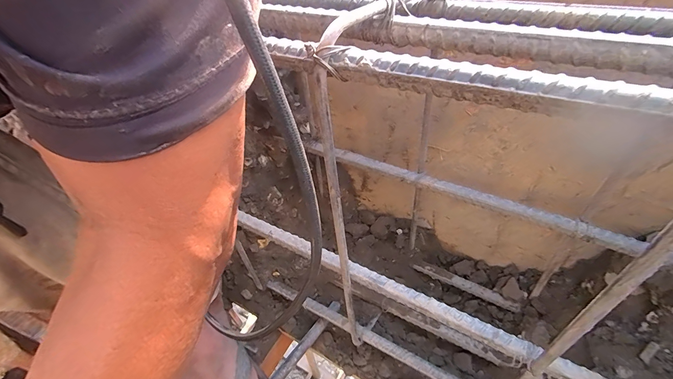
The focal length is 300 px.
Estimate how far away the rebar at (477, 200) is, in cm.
31.9
